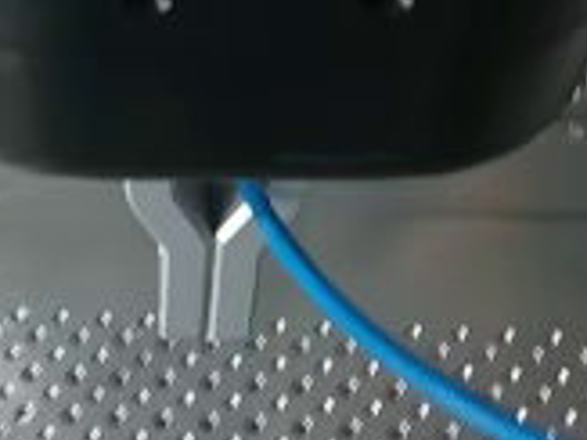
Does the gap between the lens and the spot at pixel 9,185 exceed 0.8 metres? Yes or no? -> no
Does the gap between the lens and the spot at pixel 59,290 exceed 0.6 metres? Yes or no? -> no
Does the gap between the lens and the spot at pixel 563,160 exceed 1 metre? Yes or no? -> no
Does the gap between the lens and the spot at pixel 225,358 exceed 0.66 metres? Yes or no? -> no
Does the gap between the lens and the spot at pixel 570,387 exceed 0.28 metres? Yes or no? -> yes
